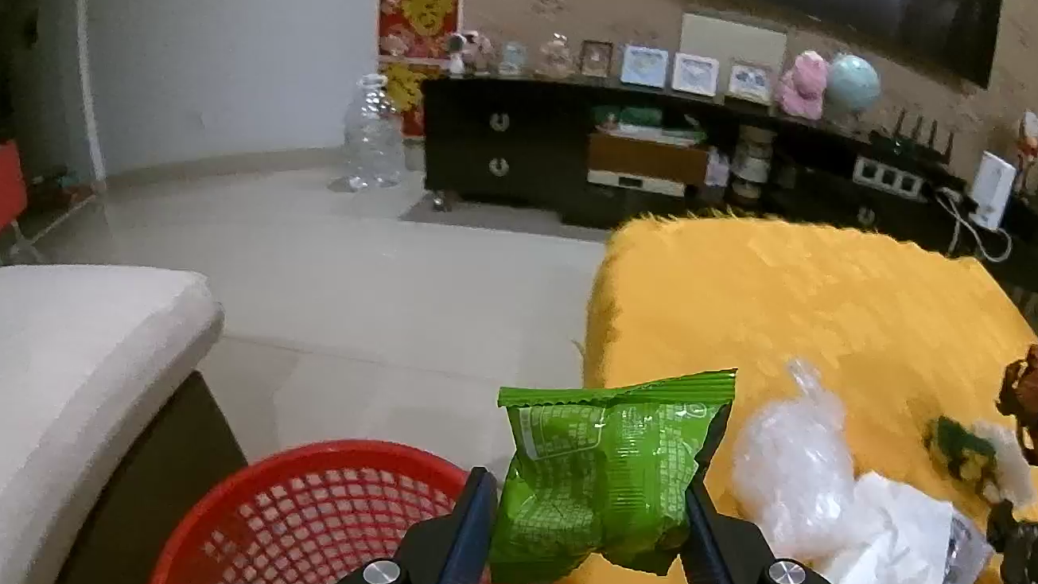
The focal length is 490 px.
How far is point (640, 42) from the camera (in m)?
1.46
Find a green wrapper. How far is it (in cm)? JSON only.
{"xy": [603, 465], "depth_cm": 11.0}
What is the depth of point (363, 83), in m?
1.49
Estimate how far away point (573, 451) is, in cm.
11.5
